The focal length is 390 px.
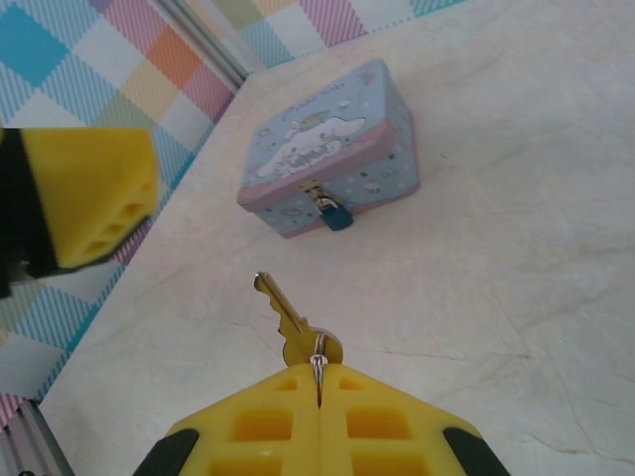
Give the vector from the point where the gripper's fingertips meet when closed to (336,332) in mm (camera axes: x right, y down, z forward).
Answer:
(19, 46, 248)

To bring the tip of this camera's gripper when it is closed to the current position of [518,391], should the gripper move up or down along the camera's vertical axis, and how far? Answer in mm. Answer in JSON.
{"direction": "down", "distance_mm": 58}

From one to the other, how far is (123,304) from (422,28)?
1.941 feet

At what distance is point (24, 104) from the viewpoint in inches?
23.75

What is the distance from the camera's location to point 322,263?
0.395 metres

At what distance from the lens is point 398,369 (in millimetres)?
290

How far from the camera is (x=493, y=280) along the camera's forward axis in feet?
0.927

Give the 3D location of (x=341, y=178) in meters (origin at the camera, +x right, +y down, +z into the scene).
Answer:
(0.027, -0.057, 0.359)

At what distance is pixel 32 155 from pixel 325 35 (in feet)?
2.032

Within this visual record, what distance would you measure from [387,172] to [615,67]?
19.9 centimetres

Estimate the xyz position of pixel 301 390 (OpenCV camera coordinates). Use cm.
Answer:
(-0.2, 3.0, 7.8)

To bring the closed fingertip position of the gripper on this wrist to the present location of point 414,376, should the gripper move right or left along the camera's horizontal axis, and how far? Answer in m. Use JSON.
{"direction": "right", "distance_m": 0.072}

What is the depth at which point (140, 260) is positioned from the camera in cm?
65.1

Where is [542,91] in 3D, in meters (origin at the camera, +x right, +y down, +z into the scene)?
(0.205, -0.132, 0.345)

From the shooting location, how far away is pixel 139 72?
724 millimetres

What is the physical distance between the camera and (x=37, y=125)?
0.616 metres

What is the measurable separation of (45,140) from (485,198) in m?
0.302

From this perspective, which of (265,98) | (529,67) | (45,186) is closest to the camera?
(45,186)

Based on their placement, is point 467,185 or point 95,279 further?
point 95,279

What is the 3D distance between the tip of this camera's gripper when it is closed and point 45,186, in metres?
0.129

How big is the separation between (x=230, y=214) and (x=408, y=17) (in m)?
0.387

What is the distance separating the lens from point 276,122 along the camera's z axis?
1.465 ft

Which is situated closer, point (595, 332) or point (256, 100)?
point (595, 332)

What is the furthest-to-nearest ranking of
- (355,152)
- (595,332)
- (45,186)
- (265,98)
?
(265,98) → (355,152) → (595,332) → (45,186)

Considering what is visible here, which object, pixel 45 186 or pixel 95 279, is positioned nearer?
pixel 45 186

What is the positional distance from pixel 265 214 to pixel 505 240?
9.06 inches

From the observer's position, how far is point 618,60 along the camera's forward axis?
0.316 meters
